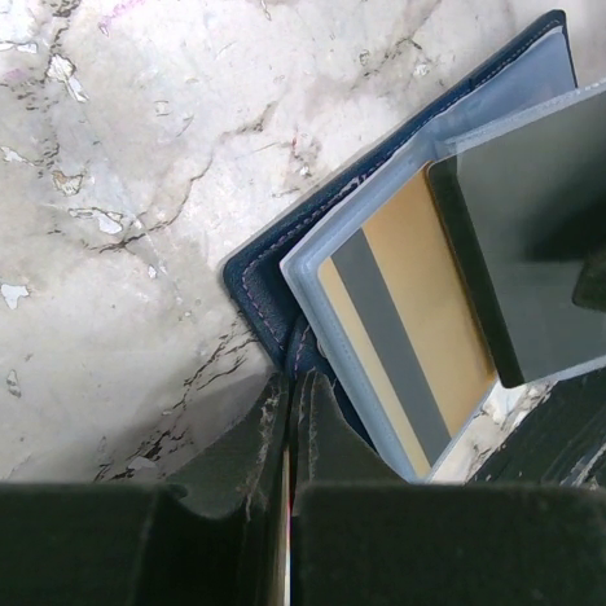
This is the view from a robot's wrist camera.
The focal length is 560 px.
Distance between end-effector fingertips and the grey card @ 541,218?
8 cm
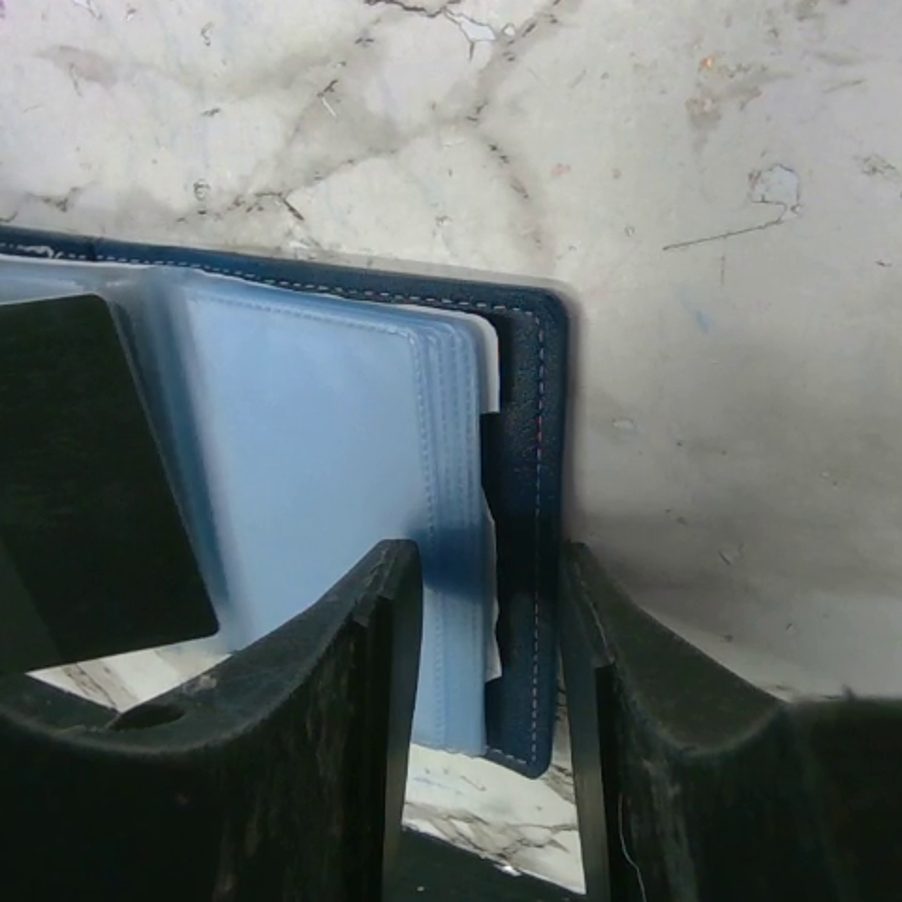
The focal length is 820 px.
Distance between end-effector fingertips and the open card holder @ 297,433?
4 cm
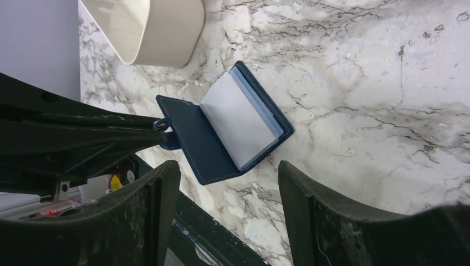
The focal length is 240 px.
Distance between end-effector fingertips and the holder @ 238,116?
13 cm
